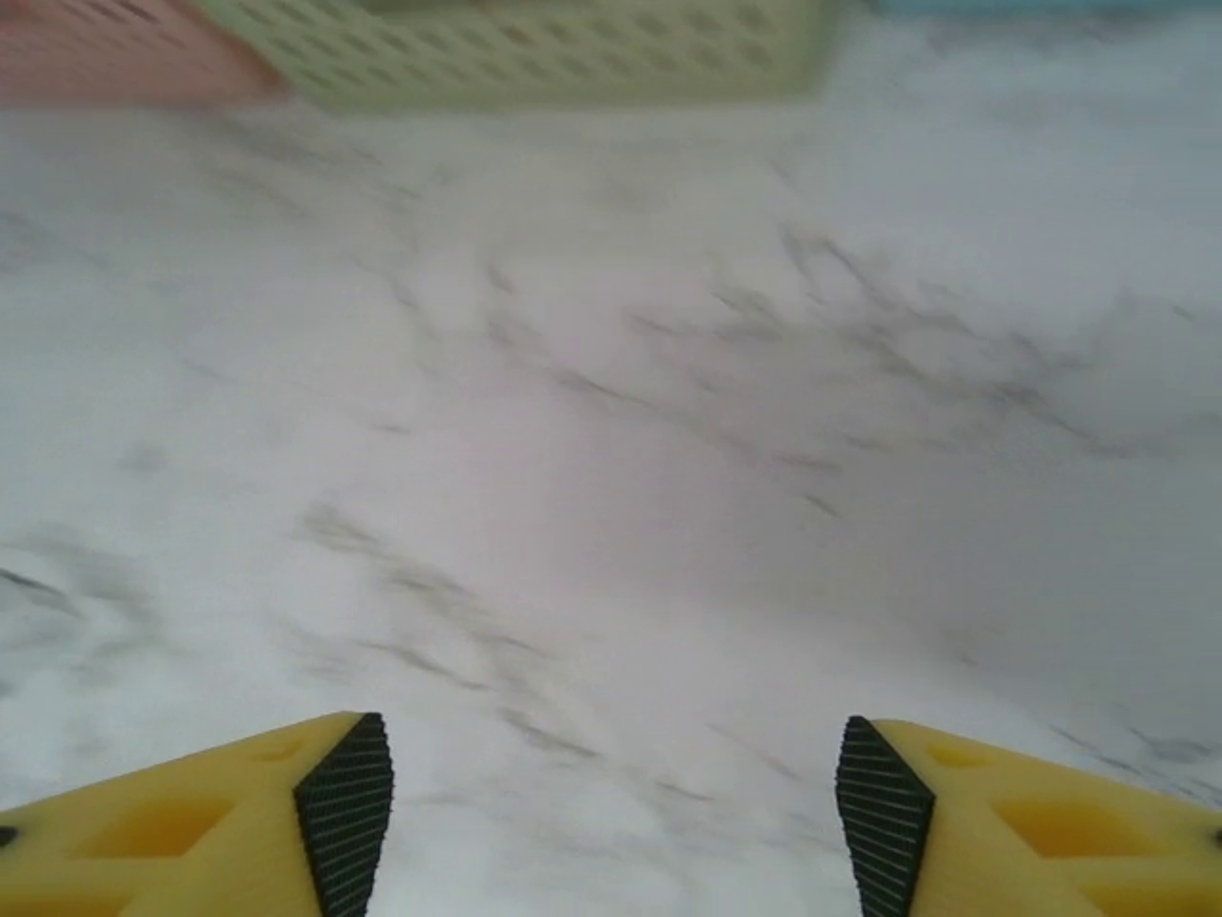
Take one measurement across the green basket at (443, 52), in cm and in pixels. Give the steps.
Real span ~ 19.0 cm
Edge pixels: (264, 54), (820, 54)
Span in the image = 820 - 264 = 556 px
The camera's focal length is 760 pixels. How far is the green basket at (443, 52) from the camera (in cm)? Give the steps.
Distance = focal length * real span / span in the image = 760 * 19.0 / 556 = 26.0 cm
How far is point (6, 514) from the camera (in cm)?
29.2
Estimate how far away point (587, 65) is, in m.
0.24
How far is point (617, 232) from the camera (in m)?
0.25
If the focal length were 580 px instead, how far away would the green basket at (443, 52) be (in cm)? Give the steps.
Distance = focal length * real span / span in the image = 580 * 19.0 / 556 = 19.8 cm
